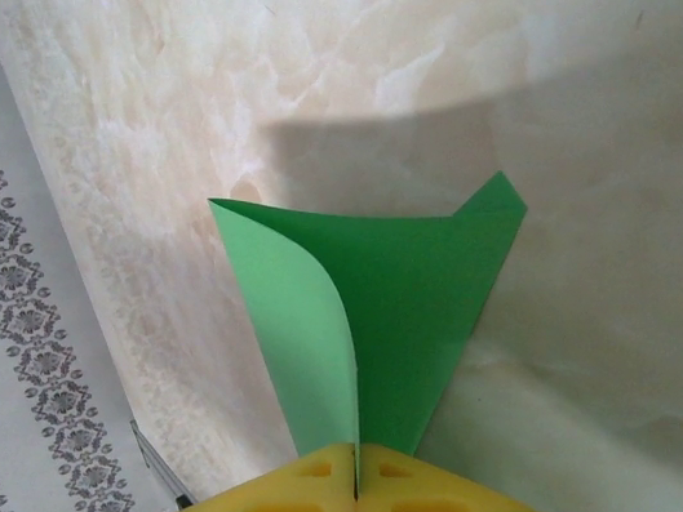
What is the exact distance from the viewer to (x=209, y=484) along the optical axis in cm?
40.9

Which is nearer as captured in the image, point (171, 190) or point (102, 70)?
point (171, 190)

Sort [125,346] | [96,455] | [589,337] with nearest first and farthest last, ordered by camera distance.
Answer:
[589,337] → [125,346] → [96,455]

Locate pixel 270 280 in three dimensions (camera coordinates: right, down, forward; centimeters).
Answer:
(-1.9, 0.7, 13.5)

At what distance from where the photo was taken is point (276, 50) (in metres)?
0.138

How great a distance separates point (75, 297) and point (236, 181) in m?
0.589

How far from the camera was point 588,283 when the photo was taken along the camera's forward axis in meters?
0.085

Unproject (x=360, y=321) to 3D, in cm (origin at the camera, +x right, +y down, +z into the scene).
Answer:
(0.4, 1.4, 10.6)

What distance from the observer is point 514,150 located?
89mm

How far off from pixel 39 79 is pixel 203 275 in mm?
293

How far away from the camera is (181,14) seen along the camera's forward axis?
17.7 centimetres

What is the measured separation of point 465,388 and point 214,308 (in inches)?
6.28

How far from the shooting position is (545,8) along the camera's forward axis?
7.7cm

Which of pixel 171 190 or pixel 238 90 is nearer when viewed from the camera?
pixel 238 90

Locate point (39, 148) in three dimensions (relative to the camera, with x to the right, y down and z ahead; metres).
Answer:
(-0.325, -0.115, 0.552)

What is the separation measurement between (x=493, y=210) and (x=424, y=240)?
1.5cm

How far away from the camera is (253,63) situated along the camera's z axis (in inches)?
5.84

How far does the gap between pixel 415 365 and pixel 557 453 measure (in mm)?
34

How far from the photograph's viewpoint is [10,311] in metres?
0.634

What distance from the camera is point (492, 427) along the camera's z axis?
0.115m

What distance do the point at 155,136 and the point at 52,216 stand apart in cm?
50.6

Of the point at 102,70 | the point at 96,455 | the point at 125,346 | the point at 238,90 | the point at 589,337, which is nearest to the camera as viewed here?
the point at 589,337

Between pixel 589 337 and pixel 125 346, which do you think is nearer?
pixel 589 337
